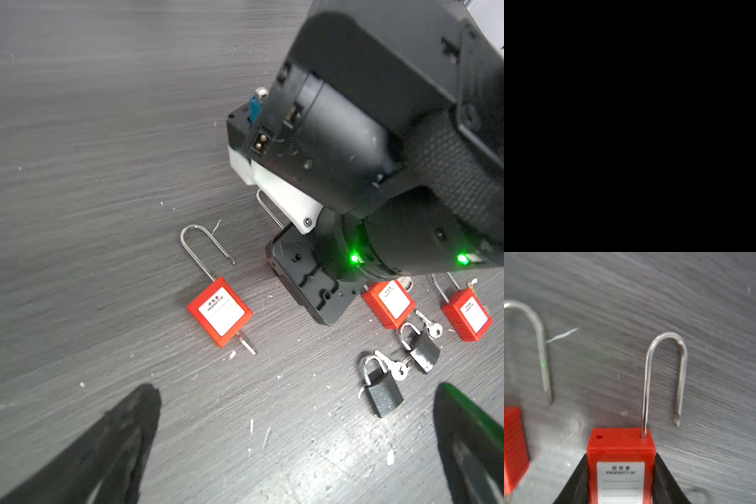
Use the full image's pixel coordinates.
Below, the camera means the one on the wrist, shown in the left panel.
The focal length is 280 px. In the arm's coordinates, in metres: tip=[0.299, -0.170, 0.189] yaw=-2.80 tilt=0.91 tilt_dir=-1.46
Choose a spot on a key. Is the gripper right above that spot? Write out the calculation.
Key: pixel (247, 345)
Spot straight below the gripper: (233, 384)
Error right in the picture ≈ 0.010 m
Error up in the picture ≈ 0.030 m
Picture right, in the arm's axes = (cos(yaw), sin(yaw)) = (cos(-2.80), sin(-2.80)) = (-0.942, -0.335)
Picture up, in the arm's axes = (-sin(yaw), cos(yaw)) = (0.335, -0.942)
Move = error right × picture right + error up × picture up = 0.010 × (-0.942, -0.335) + 0.030 × (0.335, -0.942) = (0.001, -0.032) m
Goal = tip + move = (0.299, -0.170) + (0.001, -0.032) = (0.300, -0.202) m
Length of the move = √(0.001² + (-0.032)²) = 0.032 m
Lined up (within 0.02 m)? 0.032 ≥ 0.02, so no
